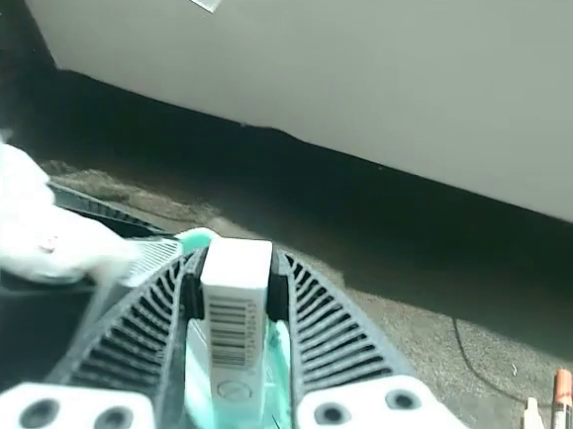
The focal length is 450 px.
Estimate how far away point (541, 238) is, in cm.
39.9
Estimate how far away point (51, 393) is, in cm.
7.3
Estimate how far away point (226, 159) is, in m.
0.537
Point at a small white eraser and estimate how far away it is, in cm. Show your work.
Position in the image: (235, 275)
Edges: (207, 327), (264, 330)
Apparent span = √((264 - 207)² + (330 - 327)²) = 57 px
Physical span ≈ 1.6 cm
Depth = focal length · physical span / apparent span = 450 · 1.6 / 57 = 12.6 cm
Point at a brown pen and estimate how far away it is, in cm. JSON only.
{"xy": [563, 401], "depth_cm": 30.3}
